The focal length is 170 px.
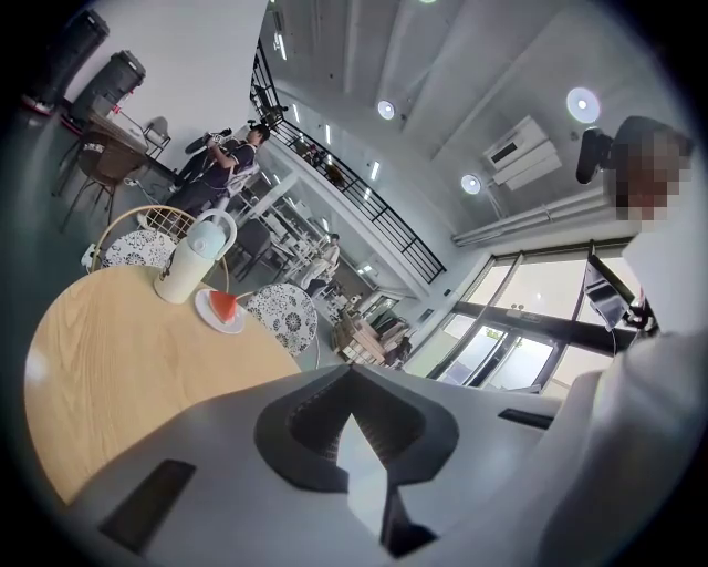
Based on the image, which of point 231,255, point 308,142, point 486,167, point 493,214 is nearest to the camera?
point 231,255

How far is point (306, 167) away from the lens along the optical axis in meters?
4.101

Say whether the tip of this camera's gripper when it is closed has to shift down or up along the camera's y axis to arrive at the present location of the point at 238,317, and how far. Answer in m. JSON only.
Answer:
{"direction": "down", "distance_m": 0.044}

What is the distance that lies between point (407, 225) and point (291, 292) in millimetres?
4545

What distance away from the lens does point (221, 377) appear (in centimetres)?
24.5

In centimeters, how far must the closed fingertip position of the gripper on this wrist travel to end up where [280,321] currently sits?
82.2

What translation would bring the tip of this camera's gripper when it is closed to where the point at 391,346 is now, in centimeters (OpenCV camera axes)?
(82.9, 124.4, 319.9)

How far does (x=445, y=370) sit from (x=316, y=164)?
6404mm

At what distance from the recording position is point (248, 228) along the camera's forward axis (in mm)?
1895

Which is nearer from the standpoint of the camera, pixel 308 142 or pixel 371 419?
pixel 371 419

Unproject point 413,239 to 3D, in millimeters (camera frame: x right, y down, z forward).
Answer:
(1812, -1284, 4606)

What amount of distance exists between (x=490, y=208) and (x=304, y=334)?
17.684 ft

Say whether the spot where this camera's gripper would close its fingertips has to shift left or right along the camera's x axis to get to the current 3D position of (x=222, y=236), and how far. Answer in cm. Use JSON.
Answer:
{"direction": "left", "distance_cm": 25.9}

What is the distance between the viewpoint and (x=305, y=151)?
4.453m

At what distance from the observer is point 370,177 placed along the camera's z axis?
185.56 inches

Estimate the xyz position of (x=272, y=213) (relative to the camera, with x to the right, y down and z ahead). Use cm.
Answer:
(-224.9, -204.0, 435.7)

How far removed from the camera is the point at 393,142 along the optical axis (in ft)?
12.443

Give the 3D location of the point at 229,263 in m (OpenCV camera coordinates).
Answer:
(-1.804, -0.311, 2.165)

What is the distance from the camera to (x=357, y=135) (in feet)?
13.146

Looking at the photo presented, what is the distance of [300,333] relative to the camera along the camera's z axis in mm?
862

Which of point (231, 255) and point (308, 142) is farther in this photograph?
point (308, 142)

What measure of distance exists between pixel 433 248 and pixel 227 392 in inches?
212.02

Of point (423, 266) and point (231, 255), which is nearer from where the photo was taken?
point (231, 255)

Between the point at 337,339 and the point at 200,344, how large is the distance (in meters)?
3.226

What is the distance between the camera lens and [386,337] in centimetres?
344.8

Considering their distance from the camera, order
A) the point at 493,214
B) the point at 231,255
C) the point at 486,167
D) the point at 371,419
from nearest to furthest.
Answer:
the point at 371,419
the point at 231,255
the point at 486,167
the point at 493,214

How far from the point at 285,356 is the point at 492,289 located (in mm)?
4475
